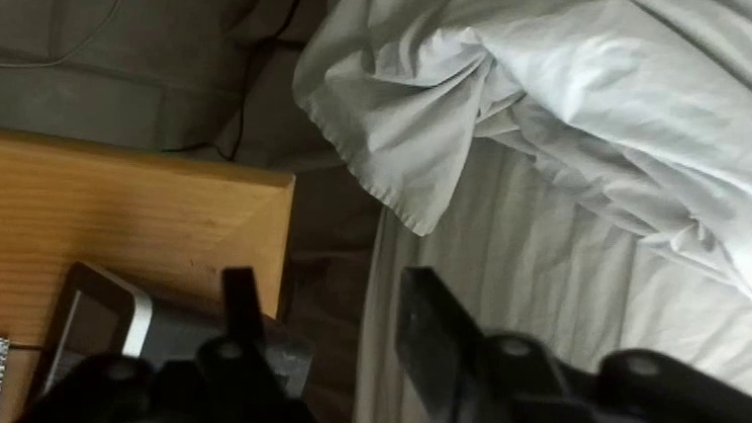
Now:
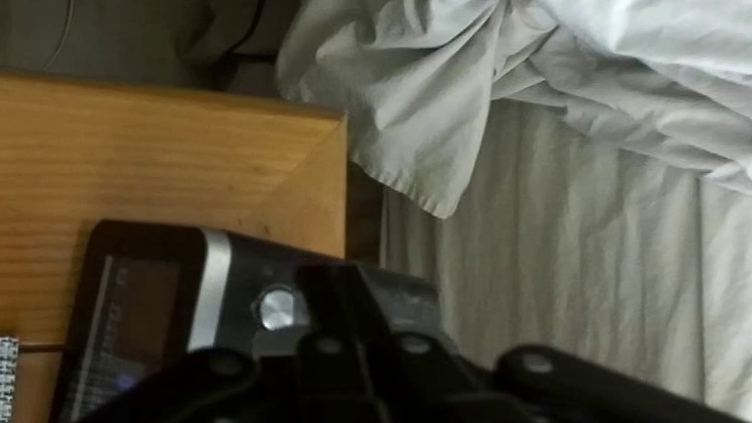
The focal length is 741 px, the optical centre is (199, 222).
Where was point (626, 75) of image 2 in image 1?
[585, 139]
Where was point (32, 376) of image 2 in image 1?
[17, 367]
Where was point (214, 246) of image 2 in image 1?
[140, 308]
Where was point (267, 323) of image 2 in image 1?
hidden
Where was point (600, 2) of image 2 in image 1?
[559, 81]
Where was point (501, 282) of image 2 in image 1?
[466, 299]
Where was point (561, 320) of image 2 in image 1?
hidden
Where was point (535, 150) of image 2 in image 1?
[509, 187]
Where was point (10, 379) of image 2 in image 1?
[1, 369]
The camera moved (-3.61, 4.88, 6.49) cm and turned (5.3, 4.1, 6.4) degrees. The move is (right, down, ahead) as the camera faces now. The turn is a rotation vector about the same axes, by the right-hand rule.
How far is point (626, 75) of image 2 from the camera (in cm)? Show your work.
Match in image 1: (585, 139)
Lens distortion: small
Corrected for the turn = (585, 139) rotated by (-5.3, -4.1, -6.4) degrees = (510, 172)
Disparity in x = 510 - 626 = -116 px
Pixels from centre = 510 - 199 = 311 px
Depth = (focal length × move right - pixels from centre × move ahead) / disparity = (741 × (-3.61) - 311 × 6.49) / (-116) = (-2675.01 - 2018.39) / (-116) = -4693.4 / (-116) = 40.5 cm
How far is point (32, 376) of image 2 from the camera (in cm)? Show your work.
Match in image 1: (17, 367)
Lens distortion: small
Corrected for the turn = (17, 367) rotated by (-5.3, -4.1, -6.4) degrees = (-23, 467)
Disparity in y = 467 - 376 = 91 px
Pixels from centre = 467 - 222 = 245 px
Depth = (focal length × move down - pixels from centre × move ahead) / disparity = (741 × 4.88 - 245 × 6.49) / 91 = (3616.08 - 1590.05) / 91 = 2026.03 / 91 = 22.3 cm
